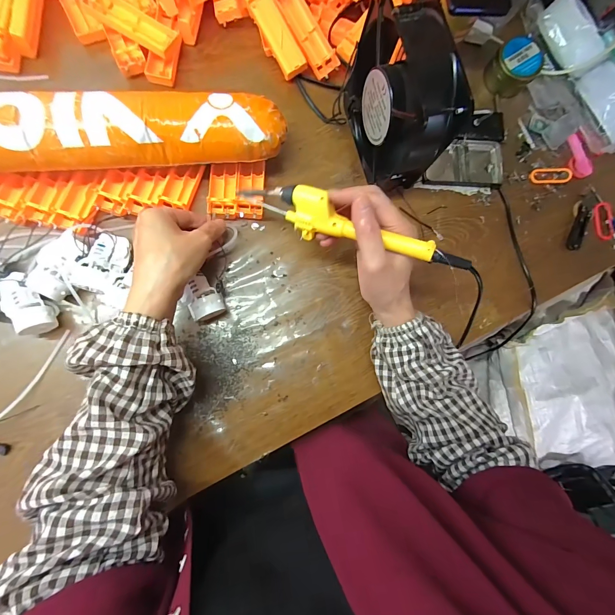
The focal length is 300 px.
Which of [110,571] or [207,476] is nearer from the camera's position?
[110,571]

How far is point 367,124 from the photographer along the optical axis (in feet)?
1.205

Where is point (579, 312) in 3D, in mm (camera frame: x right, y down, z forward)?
(480, 9, 538)

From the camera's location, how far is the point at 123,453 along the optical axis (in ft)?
0.789

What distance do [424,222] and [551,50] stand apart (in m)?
0.313

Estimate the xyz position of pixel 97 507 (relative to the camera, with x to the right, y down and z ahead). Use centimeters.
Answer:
(-15.4, 14.7, 22.4)

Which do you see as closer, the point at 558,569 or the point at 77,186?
the point at 558,569

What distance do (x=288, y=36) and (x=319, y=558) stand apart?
552 millimetres

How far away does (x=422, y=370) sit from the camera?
319 millimetres

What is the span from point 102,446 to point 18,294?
0.674 ft

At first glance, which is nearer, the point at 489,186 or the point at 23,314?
the point at 23,314

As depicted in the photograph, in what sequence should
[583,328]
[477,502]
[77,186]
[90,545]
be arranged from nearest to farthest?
1. [90,545]
2. [477,502]
3. [77,186]
4. [583,328]

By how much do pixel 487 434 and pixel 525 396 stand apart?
271 mm

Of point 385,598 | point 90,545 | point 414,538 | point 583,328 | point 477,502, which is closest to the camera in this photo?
point 385,598

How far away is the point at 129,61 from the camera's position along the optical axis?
38.0 cm

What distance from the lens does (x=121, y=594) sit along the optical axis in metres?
0.221

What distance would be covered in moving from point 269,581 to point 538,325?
1.759 ft

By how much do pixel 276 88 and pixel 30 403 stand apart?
0.489 m

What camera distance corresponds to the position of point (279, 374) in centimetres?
37.3

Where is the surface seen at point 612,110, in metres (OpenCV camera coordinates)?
(0.405, -0.262, 0.404)

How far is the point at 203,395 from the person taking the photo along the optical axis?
36.2 cm

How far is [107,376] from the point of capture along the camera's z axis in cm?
24.2

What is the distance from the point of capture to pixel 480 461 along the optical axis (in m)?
0.307
